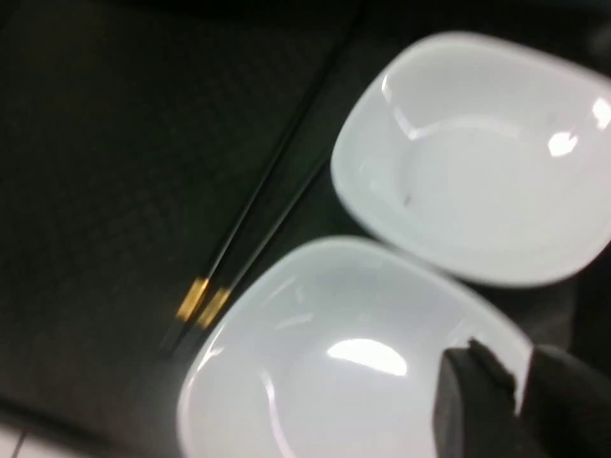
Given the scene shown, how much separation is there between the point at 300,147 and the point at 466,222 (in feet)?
0.32

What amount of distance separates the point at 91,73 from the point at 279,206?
6.24 inches

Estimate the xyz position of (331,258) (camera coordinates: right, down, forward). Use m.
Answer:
(0.012, 0.013, 0.252)

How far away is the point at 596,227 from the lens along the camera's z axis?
24.8 cm

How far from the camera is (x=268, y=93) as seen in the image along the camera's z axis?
33.9cm

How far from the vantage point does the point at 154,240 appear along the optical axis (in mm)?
298

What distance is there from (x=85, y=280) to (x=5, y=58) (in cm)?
18.0

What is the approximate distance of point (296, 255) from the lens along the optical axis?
0.25 m

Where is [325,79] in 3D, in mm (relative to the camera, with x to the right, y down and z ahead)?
(12, -87, 340)

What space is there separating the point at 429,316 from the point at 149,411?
0.13m

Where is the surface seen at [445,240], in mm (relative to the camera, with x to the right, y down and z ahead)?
(65, 6, 272)

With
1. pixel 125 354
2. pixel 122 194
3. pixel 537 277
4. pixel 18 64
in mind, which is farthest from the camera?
pixel 18 64

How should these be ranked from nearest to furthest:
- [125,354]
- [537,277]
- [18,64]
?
[537,277] → [125,354] → [18,64]

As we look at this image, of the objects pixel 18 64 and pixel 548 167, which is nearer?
pixel 548 167

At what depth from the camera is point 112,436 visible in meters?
0.25

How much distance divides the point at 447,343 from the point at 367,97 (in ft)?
0.42

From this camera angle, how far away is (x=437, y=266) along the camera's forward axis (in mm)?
249

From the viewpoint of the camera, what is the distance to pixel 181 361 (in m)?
0.27

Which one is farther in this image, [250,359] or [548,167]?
[548,167]

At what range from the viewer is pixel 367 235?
288 mm

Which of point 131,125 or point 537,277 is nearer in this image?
point 537,277

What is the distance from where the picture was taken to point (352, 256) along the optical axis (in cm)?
25.2

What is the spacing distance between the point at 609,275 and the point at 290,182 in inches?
6.09
